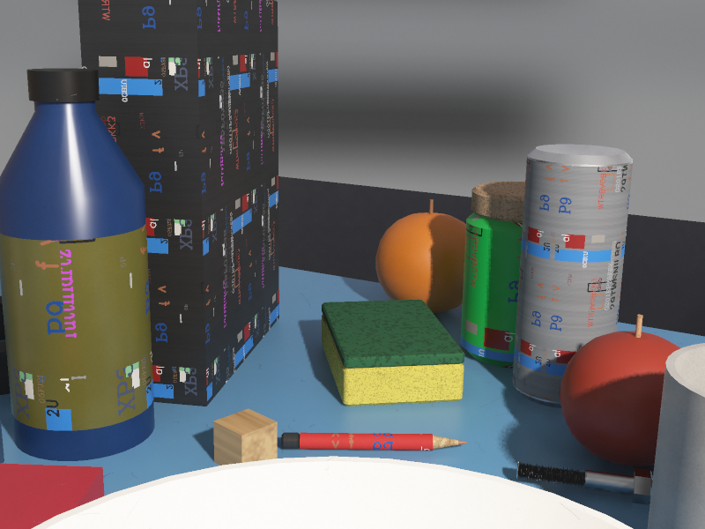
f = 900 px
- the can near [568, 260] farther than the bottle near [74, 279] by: 0.063 meters
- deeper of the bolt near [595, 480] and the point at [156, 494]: the bolt near [595, 480]
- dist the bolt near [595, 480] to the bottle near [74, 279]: 0.239 meters
